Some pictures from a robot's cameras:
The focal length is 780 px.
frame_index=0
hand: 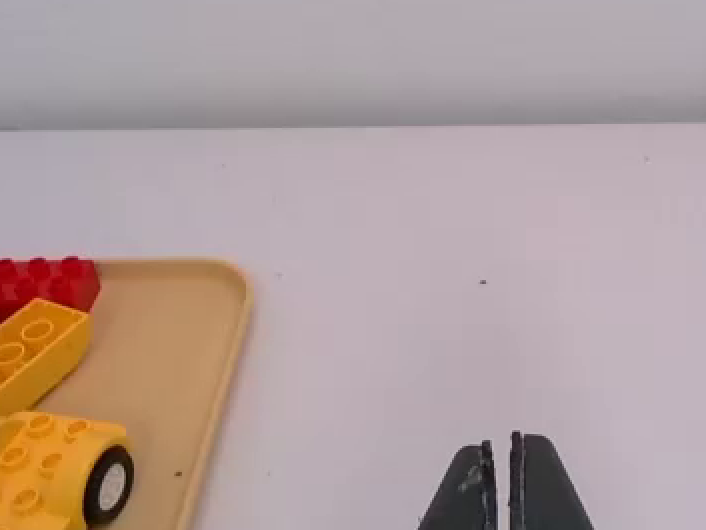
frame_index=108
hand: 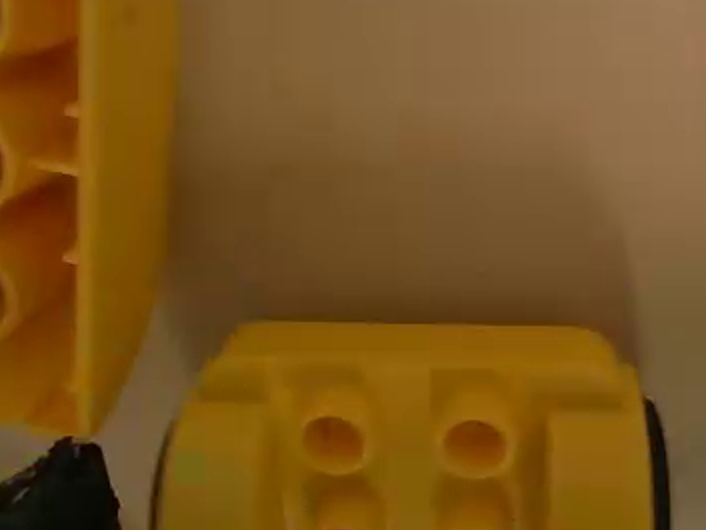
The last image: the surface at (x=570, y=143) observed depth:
0.10 metres.
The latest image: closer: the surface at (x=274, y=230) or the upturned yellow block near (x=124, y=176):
The upturned yellow block near (x=124, y=176).
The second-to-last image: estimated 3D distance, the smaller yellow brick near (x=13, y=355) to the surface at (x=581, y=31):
0.40 metres.
